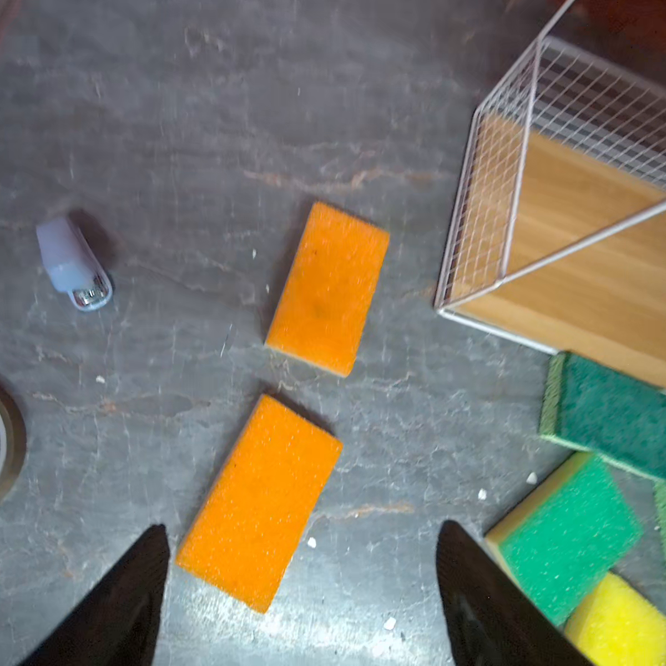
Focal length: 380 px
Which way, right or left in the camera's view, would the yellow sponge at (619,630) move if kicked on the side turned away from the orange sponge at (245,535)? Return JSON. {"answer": "left"}
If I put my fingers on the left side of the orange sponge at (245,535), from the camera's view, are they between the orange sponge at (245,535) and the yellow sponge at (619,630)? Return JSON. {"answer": "no"}
